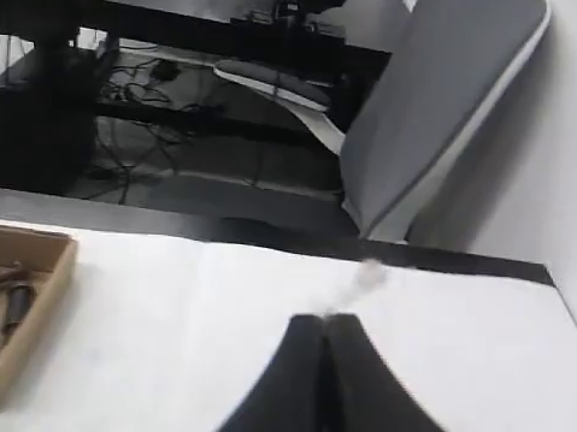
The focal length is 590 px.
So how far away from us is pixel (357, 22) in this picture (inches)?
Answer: 56.1 in
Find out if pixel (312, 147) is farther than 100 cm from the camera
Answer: yes
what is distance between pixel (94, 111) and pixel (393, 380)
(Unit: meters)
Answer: 2.165 m
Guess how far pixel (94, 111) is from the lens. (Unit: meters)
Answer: 2.105 m
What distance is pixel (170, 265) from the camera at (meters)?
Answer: 0.590 m
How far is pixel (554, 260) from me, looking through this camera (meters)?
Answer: 0.665 m
